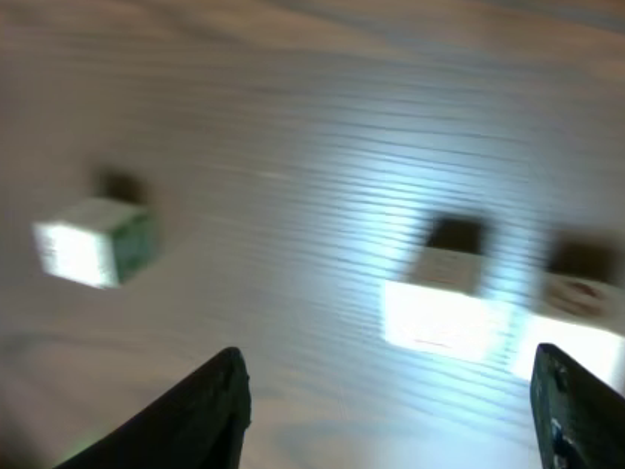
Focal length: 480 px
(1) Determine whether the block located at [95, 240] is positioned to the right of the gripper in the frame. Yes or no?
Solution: No
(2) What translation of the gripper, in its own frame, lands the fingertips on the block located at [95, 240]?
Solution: Left by 5.0 inches, down by 1.1 inches and forward by 4.5 inches
